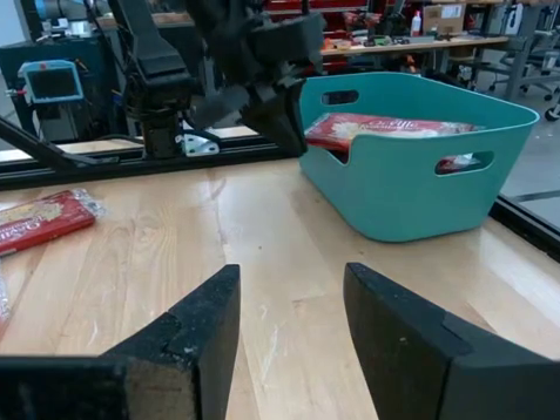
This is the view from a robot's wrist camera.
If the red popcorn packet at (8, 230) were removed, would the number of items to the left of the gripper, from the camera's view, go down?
yes
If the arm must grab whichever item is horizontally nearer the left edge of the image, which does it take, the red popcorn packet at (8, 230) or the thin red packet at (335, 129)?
the red popcorn packet
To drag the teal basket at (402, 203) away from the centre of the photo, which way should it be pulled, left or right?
right
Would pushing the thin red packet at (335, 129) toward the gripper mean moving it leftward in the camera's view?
yes
